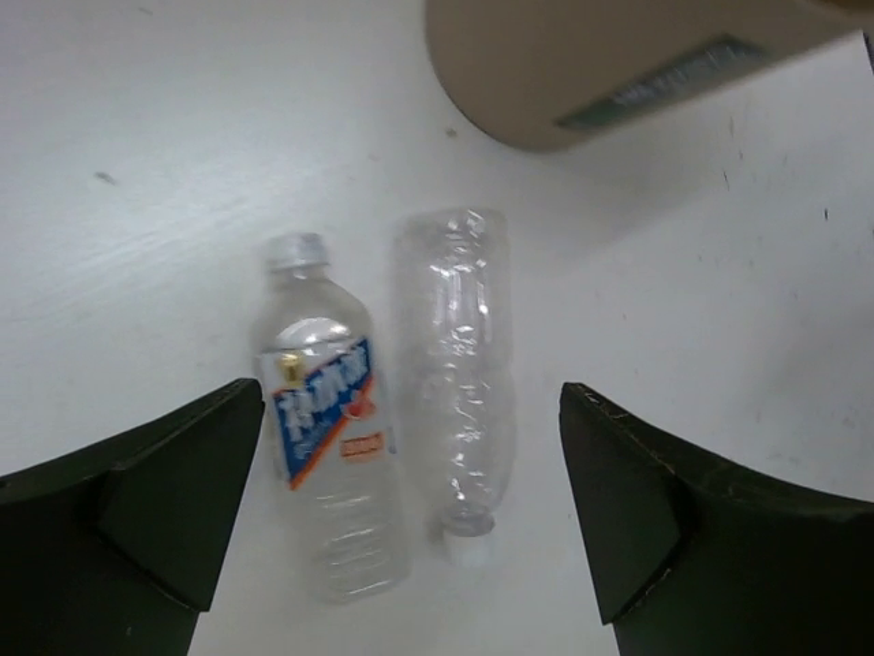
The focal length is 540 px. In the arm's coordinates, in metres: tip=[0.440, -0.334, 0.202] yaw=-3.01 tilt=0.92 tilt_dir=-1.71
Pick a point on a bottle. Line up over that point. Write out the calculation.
Bottle: pixel (320, 375)
Where the gripper would land: (336, 363)
Error right in the image: about -0.008 m
Error up in the image: about -0.006 m
Image right, in the arm's axes = (cos(yaw), sin(yaw)) = (cos(-3.01), sin(-3.01)) = (-0.991, -0.131)
Image up, in the arm's axes = (-sin(yaw), cos(yaw)) = (0.131, -0.991)
Move = error right * image right + error up * image up = -0.008 * (-0.991, -0.131) + (-0.006) * (0.131, -0.991) = (0.007, 0.007) m
New position = tip + move = (0.440, -0.334) + (0.007, 0.007) = (0.447, -0.327) m
Distance to move = sqrt(0.007^2 + 0.007^2) = 0.010 m
Already lined up (within 0.02 m)? 0.010 < 0.02, so yes
